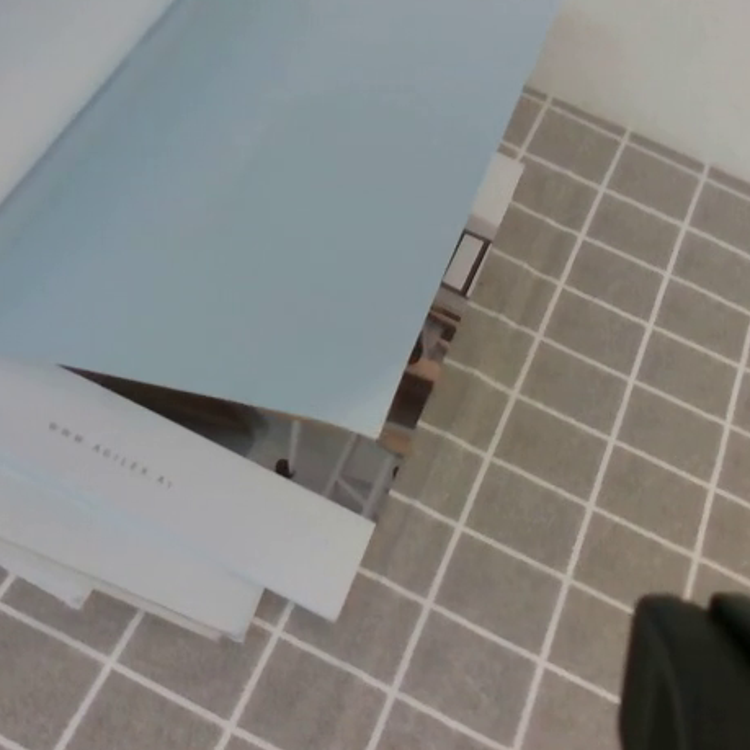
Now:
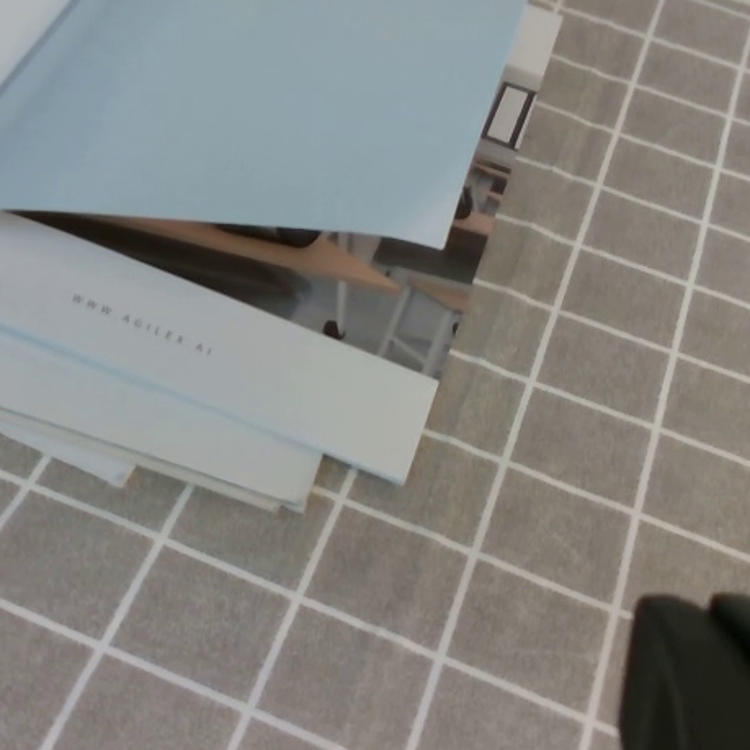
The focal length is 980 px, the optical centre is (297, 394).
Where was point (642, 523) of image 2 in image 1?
[547, 671]
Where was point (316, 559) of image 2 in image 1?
[249, 690]
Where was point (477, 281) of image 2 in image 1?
[421, 424]
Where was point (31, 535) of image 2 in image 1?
out of view
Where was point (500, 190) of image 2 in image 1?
[449, 337]
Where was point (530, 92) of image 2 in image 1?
[486, 240]
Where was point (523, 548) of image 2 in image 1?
[437, 689]
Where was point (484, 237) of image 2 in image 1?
[430, 383]
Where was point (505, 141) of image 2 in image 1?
[458, 288]
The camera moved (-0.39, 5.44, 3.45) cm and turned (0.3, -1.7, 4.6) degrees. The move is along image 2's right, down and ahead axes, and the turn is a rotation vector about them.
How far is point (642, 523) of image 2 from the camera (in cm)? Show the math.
Same point in image 1: (547, 671)
Lens distortion: small
Corrected for the turn = (547, 671) rotated by (-0.3, 1.7, -4.6) degrees = (600, 657)
Shift in y = 657 − 523 = 134 px
Pixels from centre = 657 − 394 = 263 px
Depth = (focal length × move down − pixels from centre × move ahead) ÷ shift = (980 × 5.44 − 263 × 3.45) ÷ 134 = (5331.2 − 907.35) ÷ 134 = 4423.85 ÷ 134 = 33.0 cm
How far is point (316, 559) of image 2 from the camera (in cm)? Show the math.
Same point in image 1: (249, 690)
Lens distortion: small
Corrected for the turn = (249, 690) rotated by (-0.3, 1.7, -4.6) degrees = (302, 697)
Shift in y = 697 − 559 = 138 px
Pixels from centre = 697 − 394 = 303 px
Depth = (focal length × move down − pixels from centre × move ahead) ÷ shift = (980 × 5.44 − 303 × 3.45) ÷ 138 = (5331.2 − 1045.35) ÷ 138 = 4285.85 ÷ 138 = 31.1 cm
